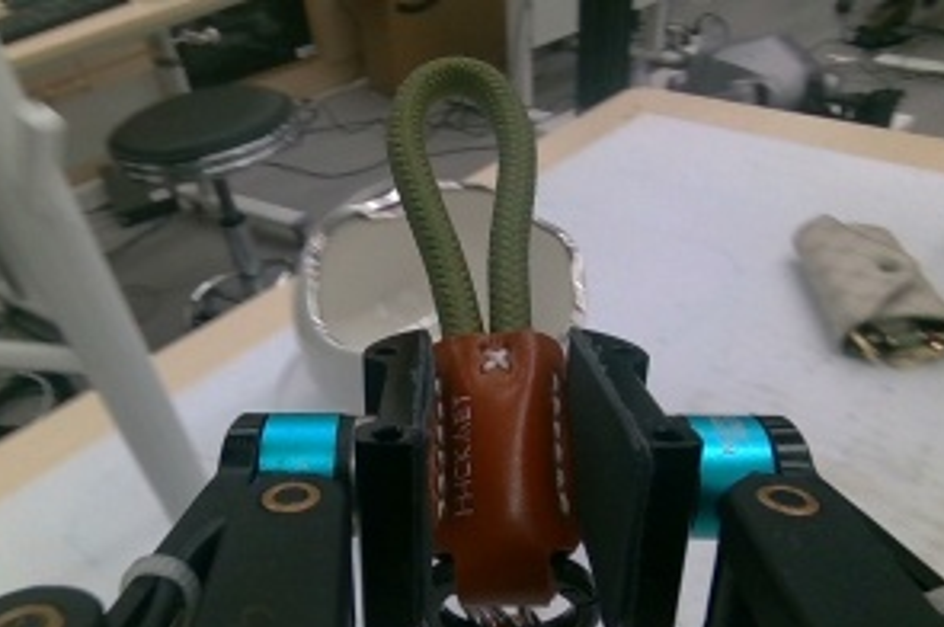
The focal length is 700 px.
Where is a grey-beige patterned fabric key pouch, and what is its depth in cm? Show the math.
Position in the image: (894, 321)
Opposite edges: (828, 326), (915, 260)
Span in pixels = √((915 − 828)² + (326 − 260)²) = 109 px
Actual span ≈ 6.3 cm
Distance = focal length × actual span / span in pixels = 700 × 6.3 / 109 = 40.5 cm
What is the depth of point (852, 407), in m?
0.353
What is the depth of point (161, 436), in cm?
23.6
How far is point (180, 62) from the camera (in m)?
2.351
